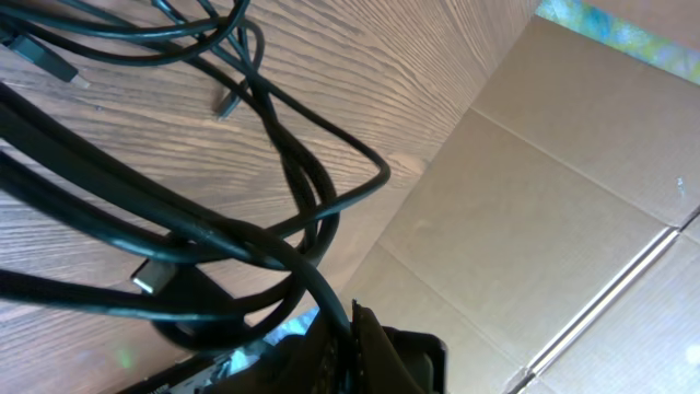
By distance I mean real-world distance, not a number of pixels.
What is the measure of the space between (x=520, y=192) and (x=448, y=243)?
0.615ft

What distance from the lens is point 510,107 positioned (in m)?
0.736

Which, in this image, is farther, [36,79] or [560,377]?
[560,377]

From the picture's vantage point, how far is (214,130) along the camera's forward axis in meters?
0.283

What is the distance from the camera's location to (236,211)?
14.66 inches

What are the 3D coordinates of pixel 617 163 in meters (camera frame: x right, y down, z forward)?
(0.492, -0.063, 0.650)

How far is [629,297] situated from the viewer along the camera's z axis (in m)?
0.651

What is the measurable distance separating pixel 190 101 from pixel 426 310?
739 millimetres

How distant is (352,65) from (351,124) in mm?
87

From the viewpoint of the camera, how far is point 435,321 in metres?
0.832

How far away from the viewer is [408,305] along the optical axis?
2.826 ft

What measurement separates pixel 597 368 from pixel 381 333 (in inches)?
32.48

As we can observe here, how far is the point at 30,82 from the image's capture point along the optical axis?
17.5 cm

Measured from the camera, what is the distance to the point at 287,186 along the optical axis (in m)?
0.416

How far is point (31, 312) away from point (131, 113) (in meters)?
0.173

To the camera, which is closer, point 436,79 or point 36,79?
point 36,79

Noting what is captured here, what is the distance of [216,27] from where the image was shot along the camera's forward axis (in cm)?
22.1

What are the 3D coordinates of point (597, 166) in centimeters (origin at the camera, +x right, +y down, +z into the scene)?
(46.6, -5.8, 66.5)

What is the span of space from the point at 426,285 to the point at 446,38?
0.553 metres

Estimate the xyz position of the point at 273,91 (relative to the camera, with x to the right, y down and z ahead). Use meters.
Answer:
(-0.065, -0.089, 0.298)

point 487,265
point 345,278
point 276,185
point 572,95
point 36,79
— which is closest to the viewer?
point 36,79

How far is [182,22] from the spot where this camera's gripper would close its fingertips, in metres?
0.205

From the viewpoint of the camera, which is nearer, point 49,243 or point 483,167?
point 49,243

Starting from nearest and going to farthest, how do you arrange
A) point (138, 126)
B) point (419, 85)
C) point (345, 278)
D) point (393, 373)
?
point (393, 373) → point (138, 126) → point (419, 85) → point (345, 278)

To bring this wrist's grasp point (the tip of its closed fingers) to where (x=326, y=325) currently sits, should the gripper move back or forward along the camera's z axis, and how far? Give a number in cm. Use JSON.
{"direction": "back", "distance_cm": 1.7}

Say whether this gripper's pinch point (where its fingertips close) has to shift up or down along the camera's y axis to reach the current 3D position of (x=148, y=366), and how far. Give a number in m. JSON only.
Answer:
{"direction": "down", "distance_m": 0.174}

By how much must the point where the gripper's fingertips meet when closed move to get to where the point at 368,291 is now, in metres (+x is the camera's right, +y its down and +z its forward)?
(0.044, 0.207, 0.816)
